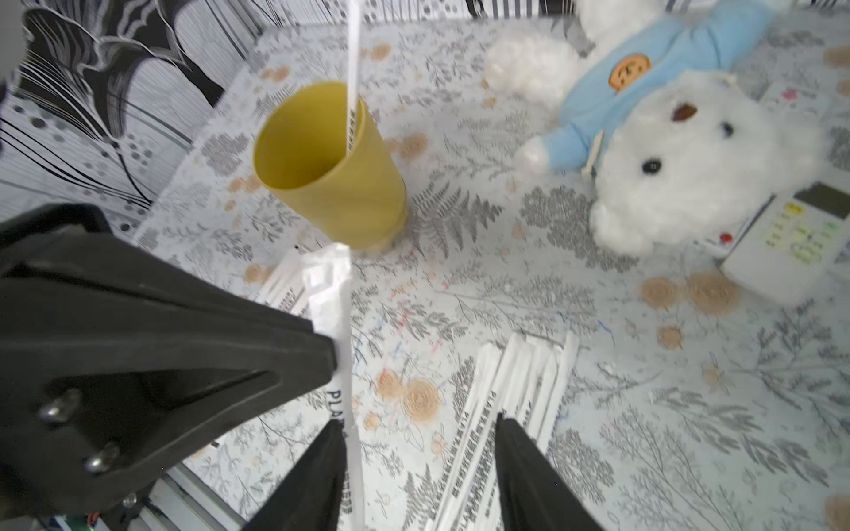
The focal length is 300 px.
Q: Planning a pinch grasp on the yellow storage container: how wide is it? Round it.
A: 0.10 m
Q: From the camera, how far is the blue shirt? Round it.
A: 0.28 m
